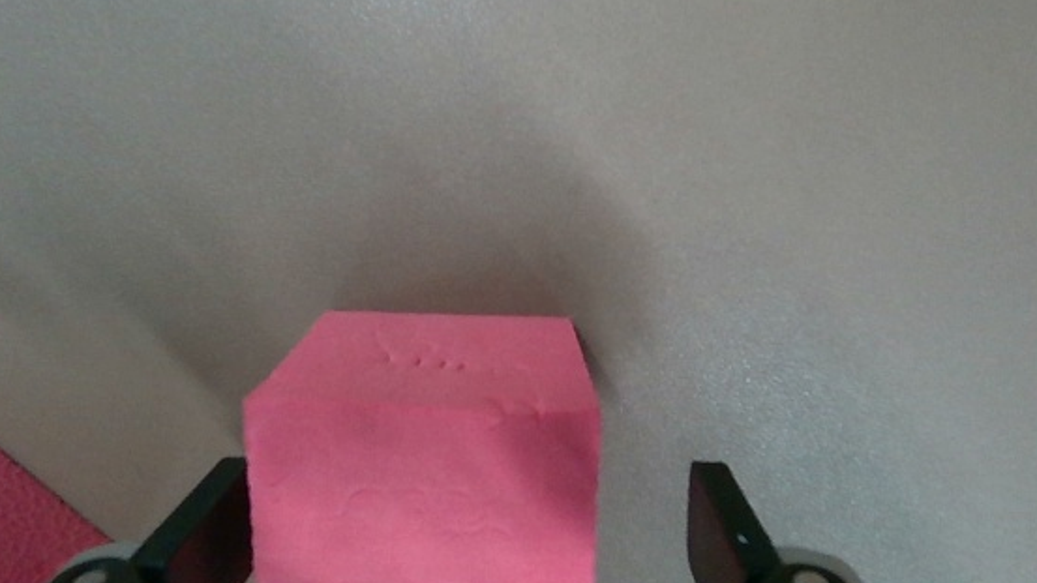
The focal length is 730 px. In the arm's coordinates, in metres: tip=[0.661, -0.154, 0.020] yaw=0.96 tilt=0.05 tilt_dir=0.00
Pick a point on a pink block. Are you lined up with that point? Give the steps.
Pink block: pixel (424, 445)
Going straight down, the gripper lands at: (474, 502)
Offset right in the picture: about -0.006 m
Offset up in the picture: about 0.030 m
Picture right, in the arm's axes = (cos(yaw), sin(yaw)) = (cos(0.96), sin(0.96)) = (0.574, 0.819)
Picture up, in the arm's axes = (-sin(yaw), cos(yaw)) = (-0.819, 0.574)
Move = offset right * picture right + offset up * picture up = -0.006 * (0.574, 0.819) + 0.030 * (-0.819, 0.574) = (-0.028, 0.012) m
Target = tip + move = (0.661, -0.154) + (-0.028, 0.012) = (0.633, -0.142) m
Length of the move = sqrt((-0.028)^2 + 0.012^2) = 0.030 m
Lined up (within 0.02 m)? 0.030 >= 0.02, so no
